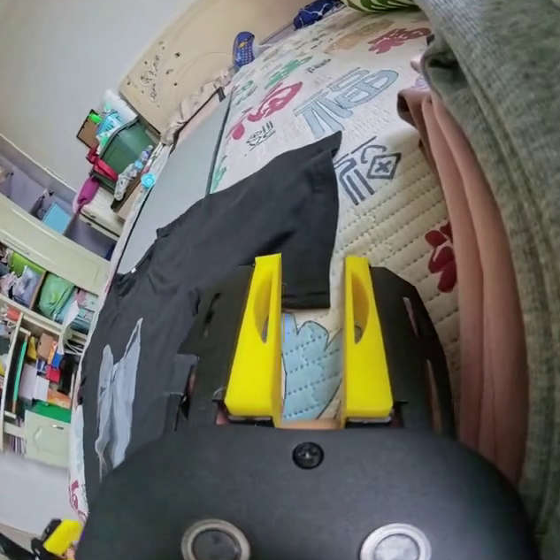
Determine whether point (450, 204) is positioned at a distance of less than 300 millimetres from the camera. Format: JSON
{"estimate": true}
Determine whether point (119, 203) is positioned at a distance of less than 4200 millimetres from the camera. Format: JSON
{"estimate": true}
Determine whether point (294, 269) is positioned at a distance of less than 480 millimetres from the camera. Format: JSON
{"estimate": true}
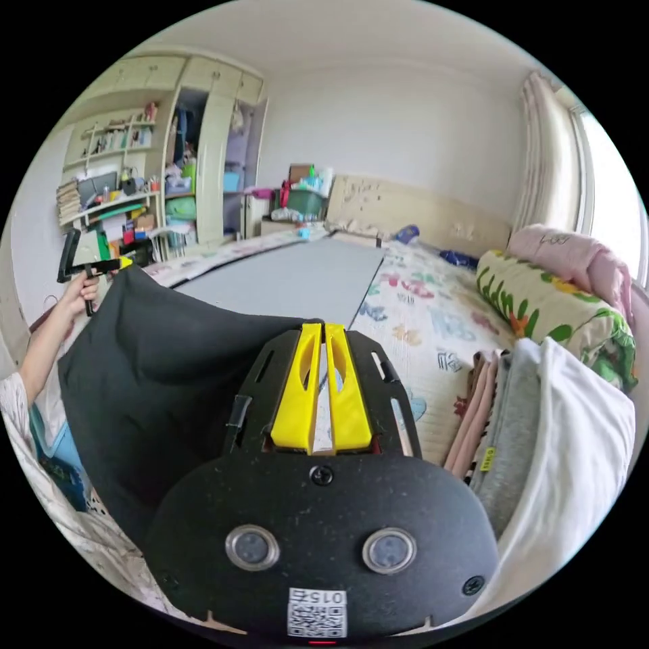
Determine whether point (297, 219) is positioned at a distance of less than 4500 millimetres from the camera. Format: JSON
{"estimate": true}
Determine whether point (396, 246) is positioned at a distance of less than 4000 millimetres from the camera. Format: JSON
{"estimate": true}
Determine whether point (415, 303) is positioned at a distance of less than 300 millimetres from the camera. Format: JSON
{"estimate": false}
